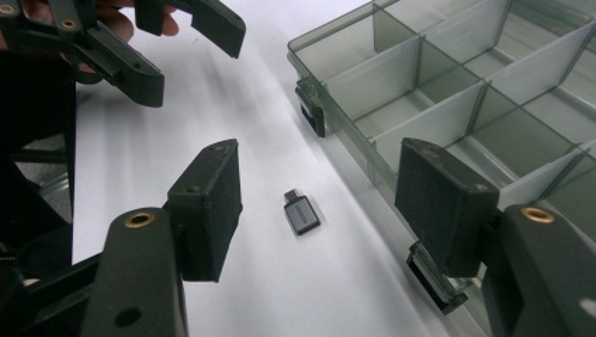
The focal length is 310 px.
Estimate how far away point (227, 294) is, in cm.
16.0
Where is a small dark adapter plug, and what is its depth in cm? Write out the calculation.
Position in the image: (302, 218)
Endpoints: (288, 216), (309, 205)
Span in pixels = sqrt((309 - 288)**2 + (216 - 205)**2) = 24 px
Physical span ~ 1.3 cm
Depth = focal length * physical span / span in pixels = 310 * 1.3 / 24 = 16.8 cm
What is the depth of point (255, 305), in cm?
15.3
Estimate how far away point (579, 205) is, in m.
0.130
